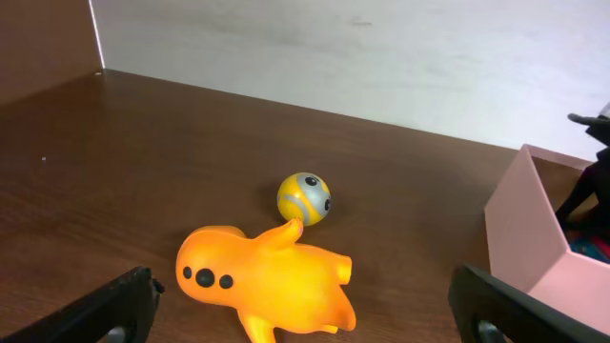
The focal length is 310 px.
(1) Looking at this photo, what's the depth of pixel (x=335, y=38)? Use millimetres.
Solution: I'd say 542 mm.
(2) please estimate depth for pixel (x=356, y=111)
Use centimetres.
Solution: Roughly 60.4 cm.
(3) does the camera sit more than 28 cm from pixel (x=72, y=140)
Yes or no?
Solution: Yes
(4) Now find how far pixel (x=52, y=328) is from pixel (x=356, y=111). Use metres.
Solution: roughly 0.583 m
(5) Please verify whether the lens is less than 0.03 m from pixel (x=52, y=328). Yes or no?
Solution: No
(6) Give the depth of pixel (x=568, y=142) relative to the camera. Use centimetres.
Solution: 56.2 cm or so.
